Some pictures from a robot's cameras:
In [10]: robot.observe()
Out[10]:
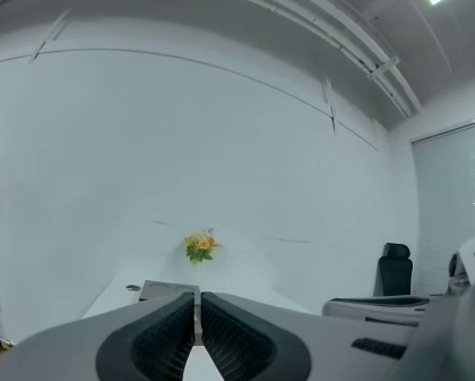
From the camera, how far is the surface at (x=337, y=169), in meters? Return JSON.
{"value_m": 1.38}
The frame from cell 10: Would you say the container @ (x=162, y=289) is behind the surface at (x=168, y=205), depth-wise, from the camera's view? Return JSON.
{"value": false}
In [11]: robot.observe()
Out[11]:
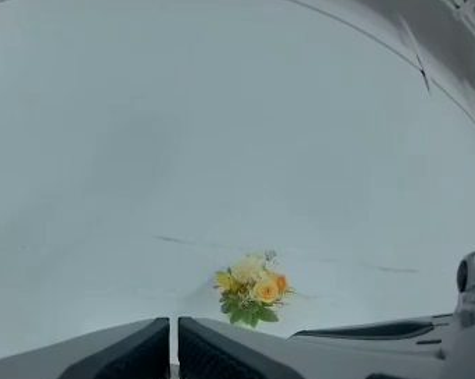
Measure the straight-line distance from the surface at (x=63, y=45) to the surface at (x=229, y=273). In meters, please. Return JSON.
{"value_m": 0.92}
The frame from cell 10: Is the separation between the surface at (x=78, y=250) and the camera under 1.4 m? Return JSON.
{"value": true}
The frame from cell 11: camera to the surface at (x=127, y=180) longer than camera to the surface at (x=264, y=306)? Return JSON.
{"value": true}
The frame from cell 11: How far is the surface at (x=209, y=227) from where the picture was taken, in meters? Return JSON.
{"value_m": 0.52}
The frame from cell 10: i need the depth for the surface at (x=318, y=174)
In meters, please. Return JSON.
{"value_m": 1.26}
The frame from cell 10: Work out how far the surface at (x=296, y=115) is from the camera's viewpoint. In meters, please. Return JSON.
{"value_m": 1.29}
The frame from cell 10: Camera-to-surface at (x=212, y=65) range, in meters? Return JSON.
{"value_m": 1.07}
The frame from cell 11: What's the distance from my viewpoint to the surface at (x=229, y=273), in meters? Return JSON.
{"value_m": 0.43}
